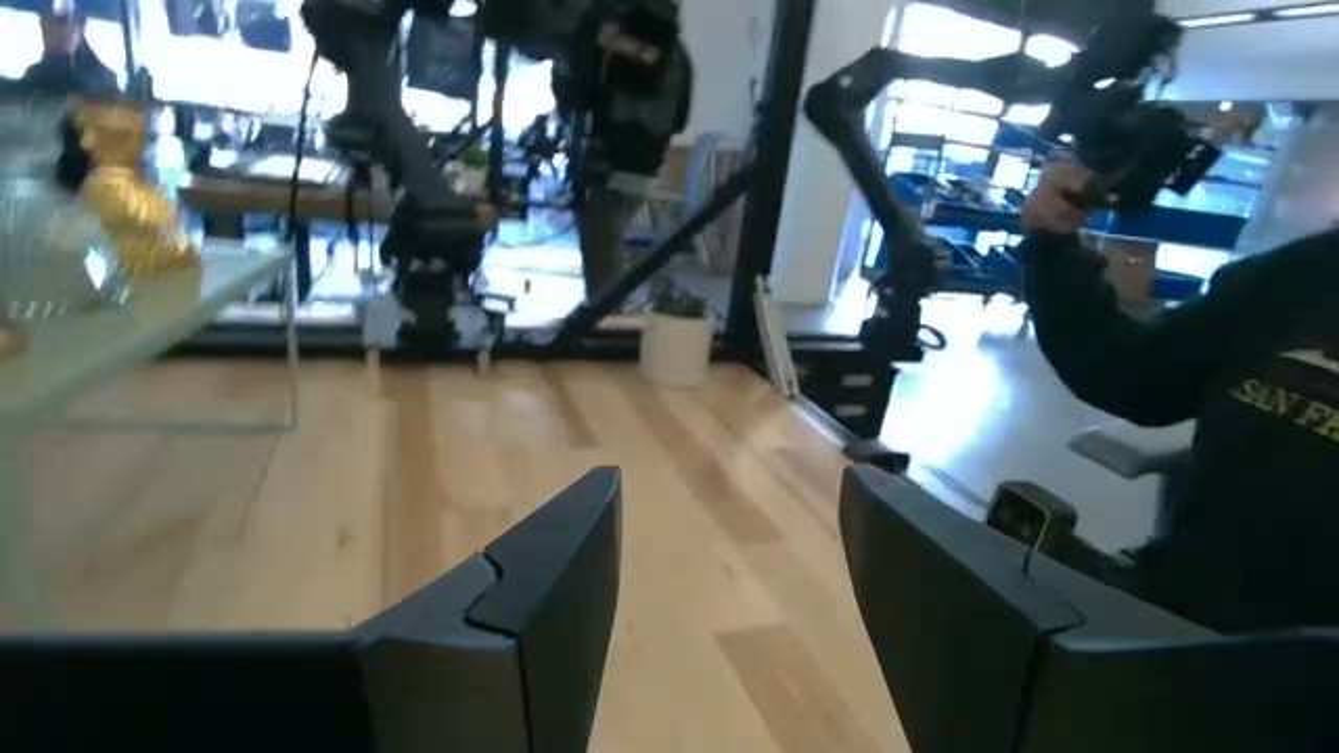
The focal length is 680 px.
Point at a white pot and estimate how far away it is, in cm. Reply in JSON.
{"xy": [676, 337], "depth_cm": 73.4}
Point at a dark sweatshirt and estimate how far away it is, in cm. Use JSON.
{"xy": [1155, 362], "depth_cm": 69.0}
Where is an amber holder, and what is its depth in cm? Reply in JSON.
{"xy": [137, 212], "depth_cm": 39.9}
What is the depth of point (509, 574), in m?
0.069
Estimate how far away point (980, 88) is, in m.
0.820
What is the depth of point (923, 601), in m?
0.079
